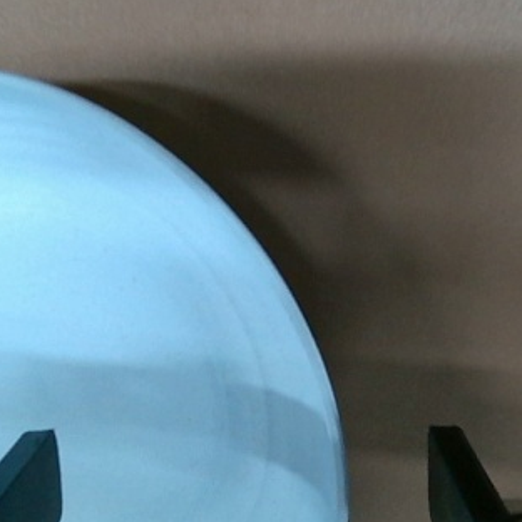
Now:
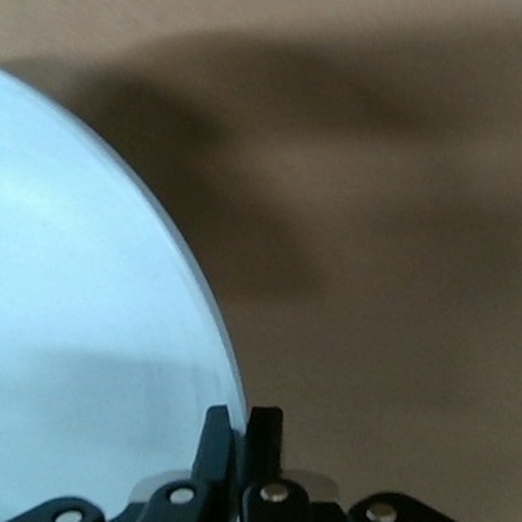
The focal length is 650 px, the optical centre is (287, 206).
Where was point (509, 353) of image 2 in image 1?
[417, 372]
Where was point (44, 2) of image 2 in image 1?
out of view
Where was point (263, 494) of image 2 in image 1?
on the gripper
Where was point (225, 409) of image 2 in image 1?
on the gripper
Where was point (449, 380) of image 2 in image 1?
[348, 399]
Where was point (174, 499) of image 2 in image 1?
on the gripper
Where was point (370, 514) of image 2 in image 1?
on the gripper
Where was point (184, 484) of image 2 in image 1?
on the gripper
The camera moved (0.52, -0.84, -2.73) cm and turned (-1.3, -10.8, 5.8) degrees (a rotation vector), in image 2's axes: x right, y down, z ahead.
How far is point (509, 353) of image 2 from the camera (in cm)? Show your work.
Same point in image 1: (417, 372)
Lens distortion: small
With the camera's turn undone = (417, 372) rotated by (1.3, 10.8, -5.8) degrees = (567, 345)
Shift in x = 567 - 509 = 58 px
Pixels from centre = 567 - 287 = 280 px
Depth = (focal length * move right - pixels from centre * move ahead) / shift = (650 * 0.52 - 280 * (-2.73)) / 58 = (338 - (-764.4)) / 58 = 1102.4 / 58 = 19.0 cm
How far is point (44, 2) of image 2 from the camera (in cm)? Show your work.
Same point in image 1: out of view, so can't triangulate
Depth ~ 22.3 cm
